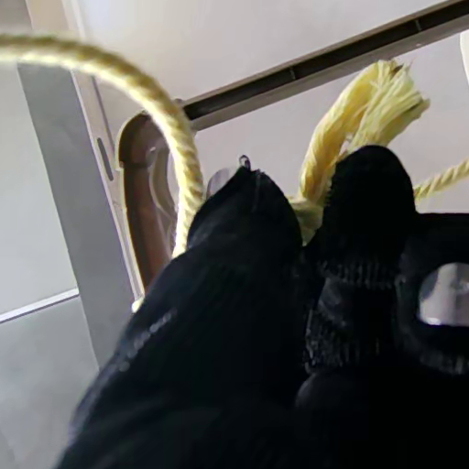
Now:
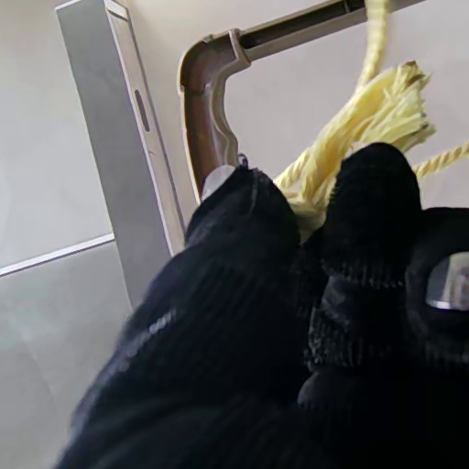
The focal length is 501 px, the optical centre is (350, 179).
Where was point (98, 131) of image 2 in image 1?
[59, 183]
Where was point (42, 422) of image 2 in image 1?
out of view
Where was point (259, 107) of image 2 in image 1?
[227, 153]
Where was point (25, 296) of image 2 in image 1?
out of view
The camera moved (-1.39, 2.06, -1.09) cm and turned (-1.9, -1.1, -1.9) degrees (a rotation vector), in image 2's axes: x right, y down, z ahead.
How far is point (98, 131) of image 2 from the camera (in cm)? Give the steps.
Same point in image 1: (59, 183)
Lens distortion: small
With the camera's turn undone = (59, 183) rotated by (1.9, 1.1, 1.9) degrees = (72, 157)
Disparity in x = 72 - 98 = -26 px
Pixels from centre = 72 - 350 = -278 px
Depth = (focal length · move right - pixels from centre · move ahead) / disparity = (501 · (-1.39) - (-278) · (-1.09)) / (-26) = (-696.39 - 303.02) / (-26) = -999.41 / (-26) = 38.4 cm
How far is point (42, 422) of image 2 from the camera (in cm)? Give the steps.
Same point in image 1: out of view, so can't triangulate
Depth ≈ 39.6 cm
